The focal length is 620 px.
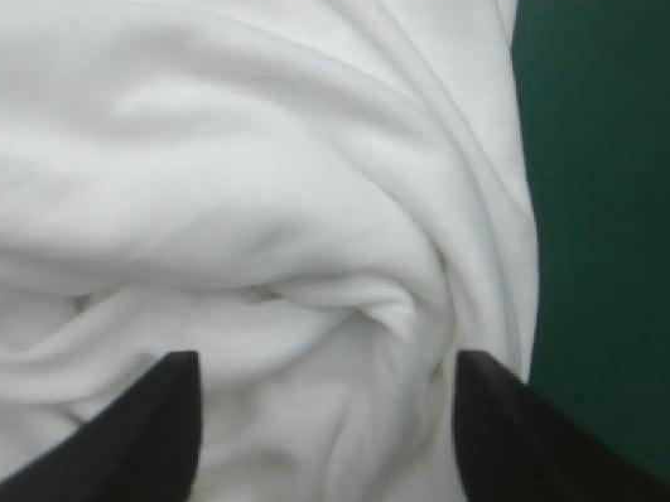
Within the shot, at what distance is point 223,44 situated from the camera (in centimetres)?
16.8

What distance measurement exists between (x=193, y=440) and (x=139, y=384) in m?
0.018

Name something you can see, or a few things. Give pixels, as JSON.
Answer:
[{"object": "T-shirt", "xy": [245, 187]}]

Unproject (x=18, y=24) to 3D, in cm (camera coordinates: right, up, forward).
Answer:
(-8.0, 5.8, 15.7)

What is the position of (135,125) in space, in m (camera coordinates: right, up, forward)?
(-0.054, 0.034, 0.167)

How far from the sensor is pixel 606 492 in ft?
0.242

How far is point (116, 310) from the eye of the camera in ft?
0.582

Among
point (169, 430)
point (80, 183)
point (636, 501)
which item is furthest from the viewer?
point (80, 183)

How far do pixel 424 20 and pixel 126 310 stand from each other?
0.408 feet

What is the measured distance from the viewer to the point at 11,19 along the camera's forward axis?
0.157 m

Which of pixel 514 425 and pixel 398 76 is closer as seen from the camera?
pixel 514 425

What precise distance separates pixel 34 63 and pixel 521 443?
14.6 centimetres

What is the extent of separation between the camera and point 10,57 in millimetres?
158

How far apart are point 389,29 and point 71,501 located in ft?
0.500

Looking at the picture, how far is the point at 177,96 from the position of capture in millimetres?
168

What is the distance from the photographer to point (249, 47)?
0.169m

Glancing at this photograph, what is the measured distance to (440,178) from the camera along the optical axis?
0.573 feet

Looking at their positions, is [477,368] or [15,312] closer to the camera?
[477,368]
